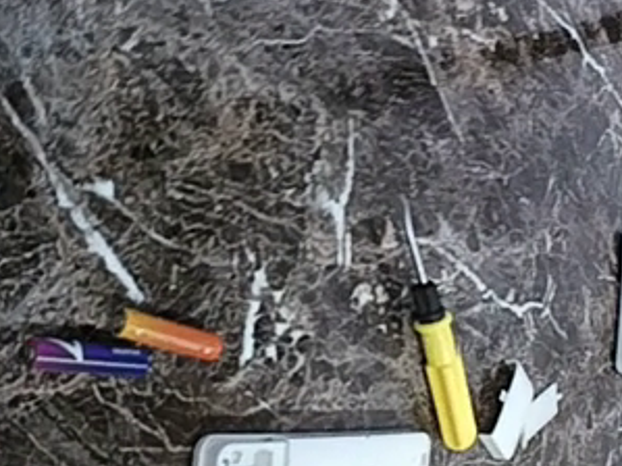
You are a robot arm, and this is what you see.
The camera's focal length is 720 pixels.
Q1. Is pixel x=229, y=348 more remote from the camera than pixel x=412, y=105? Yes or no?
A1. No.

Q2. If you measured from the camera, would pixel x=612, y=121 or pixel x=564, y=213 be closer? Tell me briefly.
A2. Of pixel x=612, y=121 and pixel x=564, y=213, the lower depth value goes to pixel x=564, y=213.

Q3. How much deeper does pixel x=182, y=84 sit in the image than pixel x=11, y=32, in mm? A rough figure will do. Tell me briefly.
A3. The depth of pixel x=182, y=84 exceeds that of pixel x=11, y=32 by 52 mm.

Q4. Can you measure pixel x=612, y=121 to pixel x=182, y=84, in mm? A rough figure will do. Tell me briefly.
A4. Taking depth into account, pixel x=612, y=121 and pixel x=182, y=84 are 515 mm apart.

Q5. If I'm looking through this camera, how far away is pixel x=102, y=109, in mm? A rough figure will do. Tell me briefly.
A5. The z-distance from the camera to pixel x=102, y=109 is 236 mm.

Q6. What's the 3D distance pixel x=564, y=213 to pixel x=229, y=348, in mm? A rough figure will do. Tell me briefly.
A6. The Euclidean distance from pixel x=564, y=213 to pixel x=229, y=348 measures 348 mm.

